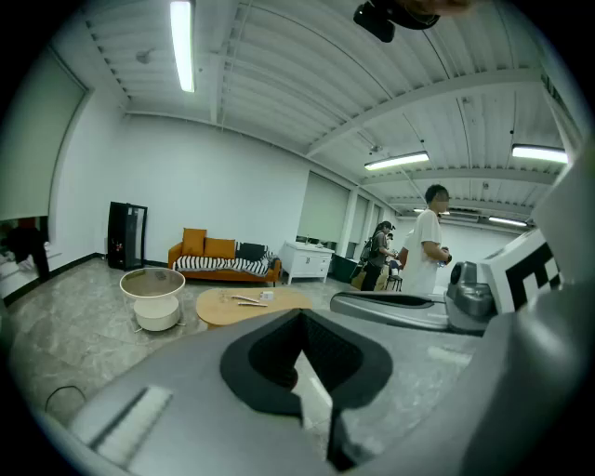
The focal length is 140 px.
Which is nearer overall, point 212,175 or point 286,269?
point 212,175

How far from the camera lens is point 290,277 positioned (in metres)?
2.749

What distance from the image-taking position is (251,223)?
2654 mm

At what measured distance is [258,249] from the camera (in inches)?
107.30

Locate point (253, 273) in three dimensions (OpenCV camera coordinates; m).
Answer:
(-0.735, 0.524, 2.125)

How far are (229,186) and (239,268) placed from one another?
4.909ft

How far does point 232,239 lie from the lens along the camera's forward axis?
2.526m

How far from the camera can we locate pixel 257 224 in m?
2.715

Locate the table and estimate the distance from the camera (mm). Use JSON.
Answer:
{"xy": [215, 307], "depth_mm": 892}

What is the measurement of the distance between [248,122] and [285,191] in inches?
61.07

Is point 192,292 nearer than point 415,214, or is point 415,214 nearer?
point 192,292

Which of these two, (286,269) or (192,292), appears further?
(286,269)

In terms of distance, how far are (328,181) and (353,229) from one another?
5.703 feet

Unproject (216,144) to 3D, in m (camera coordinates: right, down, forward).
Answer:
(-1.525, -1.755, 2.040)

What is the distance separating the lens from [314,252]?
291.0cm

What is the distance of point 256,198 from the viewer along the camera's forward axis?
2.610m

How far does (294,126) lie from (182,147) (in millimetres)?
2021

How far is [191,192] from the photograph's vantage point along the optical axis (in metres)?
2.018
